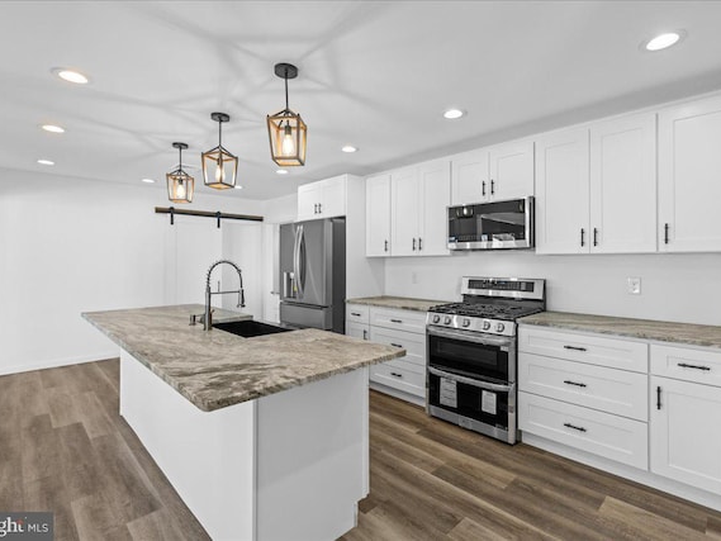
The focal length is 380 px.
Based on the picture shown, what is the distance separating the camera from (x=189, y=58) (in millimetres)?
2091

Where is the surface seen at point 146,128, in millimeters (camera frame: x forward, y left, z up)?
(3164, 1735, 1151)

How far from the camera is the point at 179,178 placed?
3.01 meters

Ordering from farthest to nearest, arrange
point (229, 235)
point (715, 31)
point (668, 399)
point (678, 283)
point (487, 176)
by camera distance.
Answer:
point (229, 235) → point (487, 176) → point (678, 283) → point (668, 399) → point (715, 31)

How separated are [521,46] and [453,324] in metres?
1.98

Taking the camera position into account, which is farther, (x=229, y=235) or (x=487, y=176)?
(x=229, y=235)

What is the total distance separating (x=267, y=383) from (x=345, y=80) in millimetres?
1843

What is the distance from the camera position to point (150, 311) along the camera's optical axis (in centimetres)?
326

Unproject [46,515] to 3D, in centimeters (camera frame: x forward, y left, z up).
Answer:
(207, 165, -129)

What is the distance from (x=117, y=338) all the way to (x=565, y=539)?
8.20 feet

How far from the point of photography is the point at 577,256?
121 inches

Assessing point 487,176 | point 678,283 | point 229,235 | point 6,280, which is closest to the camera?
point 678,283

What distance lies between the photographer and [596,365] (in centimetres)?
243

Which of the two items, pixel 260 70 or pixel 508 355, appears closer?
pixel 260 70

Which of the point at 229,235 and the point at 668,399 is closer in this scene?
the point at 668,399

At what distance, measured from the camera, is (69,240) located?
16.3 feet

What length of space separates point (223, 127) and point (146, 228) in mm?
3119

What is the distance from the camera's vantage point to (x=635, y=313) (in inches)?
110

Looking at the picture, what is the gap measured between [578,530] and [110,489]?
8.50ft

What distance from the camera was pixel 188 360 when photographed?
63.7 inches

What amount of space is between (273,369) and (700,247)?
8.53 feet

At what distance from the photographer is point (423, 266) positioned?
13.9 ft

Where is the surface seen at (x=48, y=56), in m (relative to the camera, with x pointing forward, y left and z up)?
(2.08, 1.65, 1.13)
